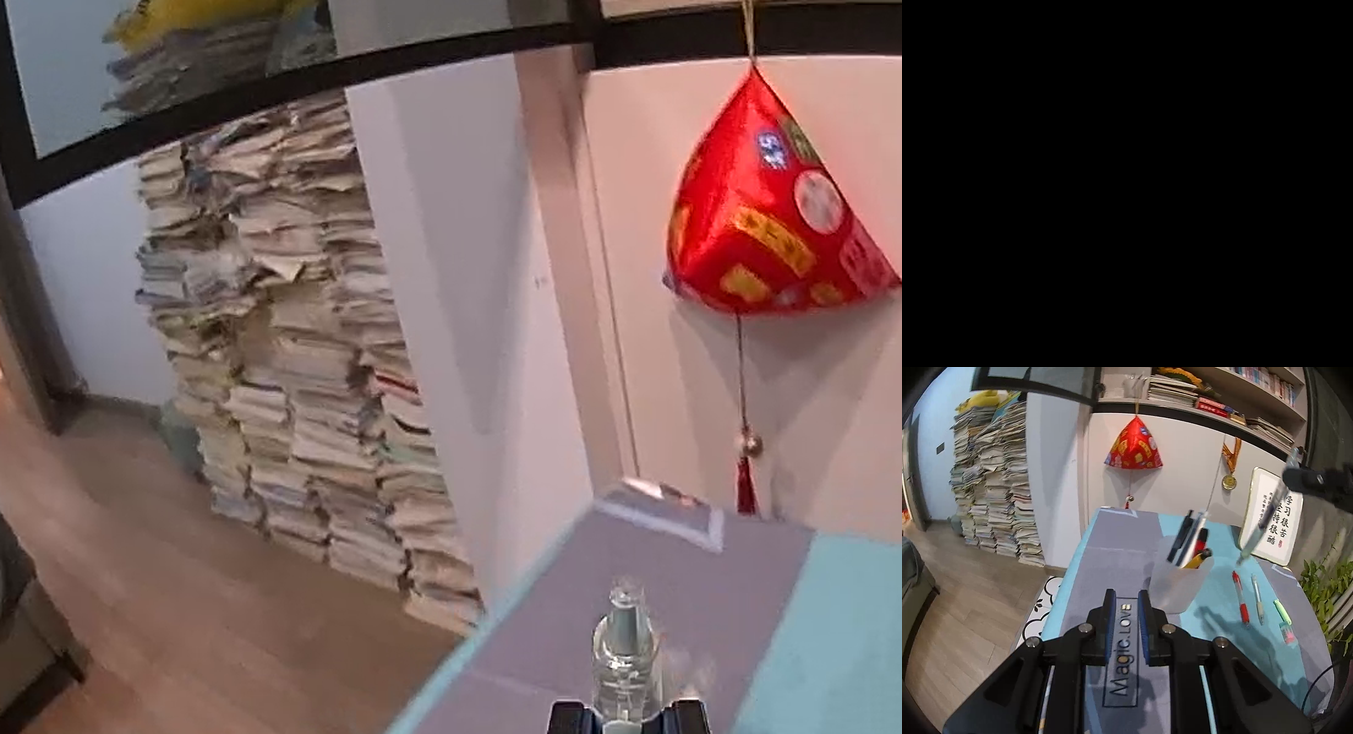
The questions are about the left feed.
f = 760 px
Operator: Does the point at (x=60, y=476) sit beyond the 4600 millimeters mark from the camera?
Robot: no
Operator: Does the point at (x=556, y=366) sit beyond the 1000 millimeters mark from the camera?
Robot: no
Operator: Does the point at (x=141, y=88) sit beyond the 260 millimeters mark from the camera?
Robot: yes
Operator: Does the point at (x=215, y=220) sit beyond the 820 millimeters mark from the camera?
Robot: yes
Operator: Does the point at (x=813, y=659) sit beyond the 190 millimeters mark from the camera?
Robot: yes
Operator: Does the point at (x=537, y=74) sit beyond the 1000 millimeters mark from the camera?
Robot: no
